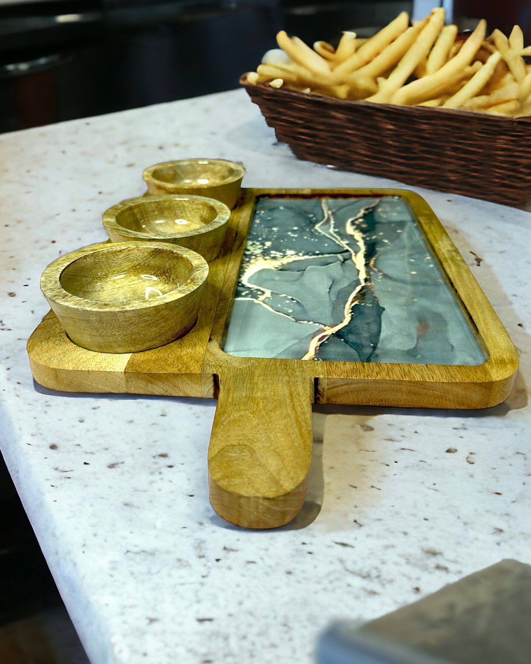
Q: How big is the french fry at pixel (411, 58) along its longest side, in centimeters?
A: 8.5
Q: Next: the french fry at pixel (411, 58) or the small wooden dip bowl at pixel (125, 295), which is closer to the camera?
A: small wooden dip bowl
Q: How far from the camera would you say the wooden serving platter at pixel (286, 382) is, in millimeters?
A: 465
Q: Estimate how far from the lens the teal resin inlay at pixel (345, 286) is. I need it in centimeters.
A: 55.2
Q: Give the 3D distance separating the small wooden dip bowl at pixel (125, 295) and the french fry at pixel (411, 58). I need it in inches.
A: 12.9
